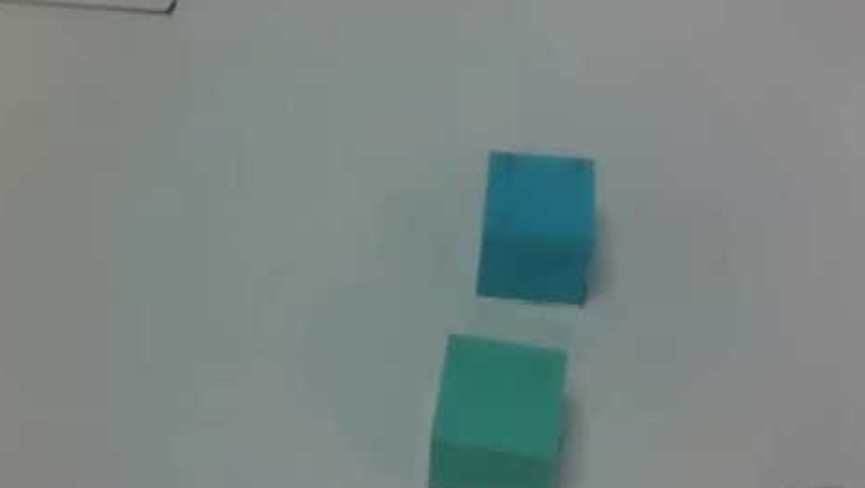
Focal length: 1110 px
**Can I get the width of the loose blue cube near (x=539, y=222) (cm)?**
~3.9 centimetres

**Okay, and how long is the loose blue cube near (x=539, y=222) (cm)?**
~5.6 centimetres

**In three-dimensional space, how far apart are the loose blue cube near (x=539, y=222) and the teal-green cube near (x=499, y=419) (cm)?**
~8.3 centimetres

